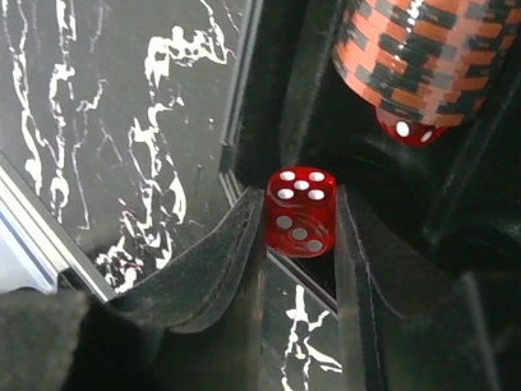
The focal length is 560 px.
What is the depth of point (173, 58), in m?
0.255
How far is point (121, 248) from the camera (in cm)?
36.0
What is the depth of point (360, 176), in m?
0.171
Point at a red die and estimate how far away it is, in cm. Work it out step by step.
Location: (299, 203)
Endpoints: (298, 256), (301, 167)
Span in the image = sqrt((301 - 298)^2 + (256 - 167)^2) = 89 px
Real span ≈ 2.3 cm
Depth = focal length * real span / span in the image = 560 * 2.3 / 89 = 14.5 cm
